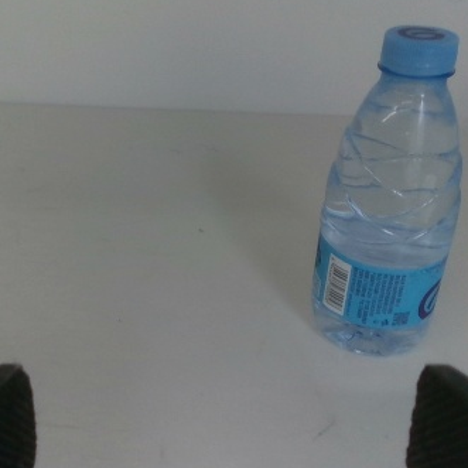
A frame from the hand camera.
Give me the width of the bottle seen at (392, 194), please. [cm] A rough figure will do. 6 centimeters
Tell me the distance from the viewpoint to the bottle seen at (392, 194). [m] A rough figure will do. 0.29 meters
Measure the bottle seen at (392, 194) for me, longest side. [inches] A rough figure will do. 6 inches
